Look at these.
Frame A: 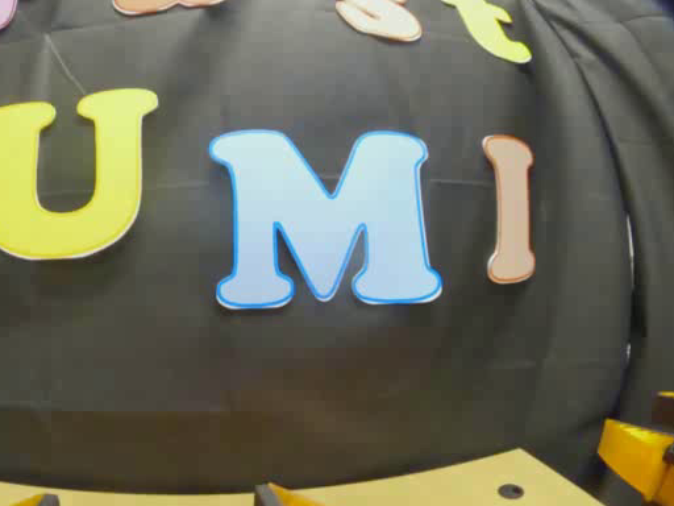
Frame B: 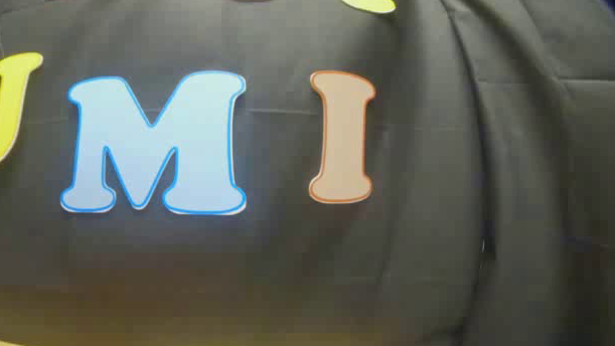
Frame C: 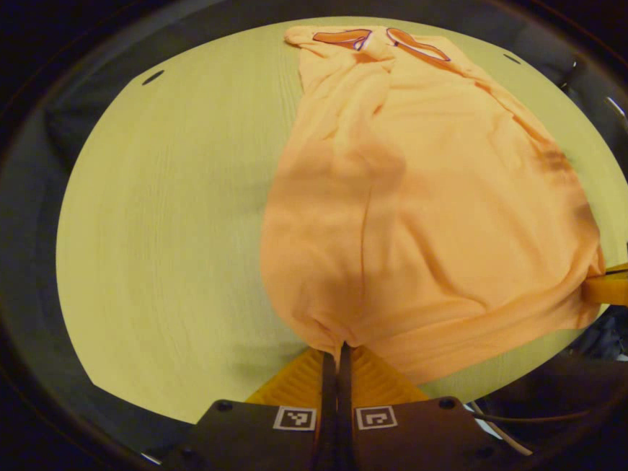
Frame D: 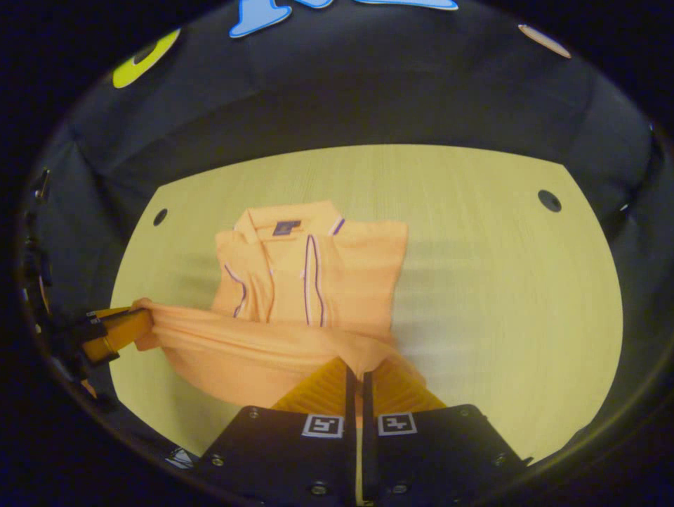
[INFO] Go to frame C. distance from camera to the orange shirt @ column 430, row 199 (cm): 15
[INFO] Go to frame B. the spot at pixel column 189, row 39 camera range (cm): 62
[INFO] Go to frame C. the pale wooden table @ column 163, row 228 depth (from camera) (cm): 18
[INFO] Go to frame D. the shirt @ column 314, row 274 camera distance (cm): 26
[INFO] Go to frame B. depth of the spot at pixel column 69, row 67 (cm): 53
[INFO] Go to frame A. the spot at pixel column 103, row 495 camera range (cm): 52
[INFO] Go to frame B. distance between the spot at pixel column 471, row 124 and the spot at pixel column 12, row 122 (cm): 109
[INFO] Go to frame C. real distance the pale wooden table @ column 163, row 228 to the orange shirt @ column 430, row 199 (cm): 22
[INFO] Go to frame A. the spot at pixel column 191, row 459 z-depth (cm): 62
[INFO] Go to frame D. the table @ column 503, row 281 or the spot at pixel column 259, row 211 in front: table @ column 503, row 281
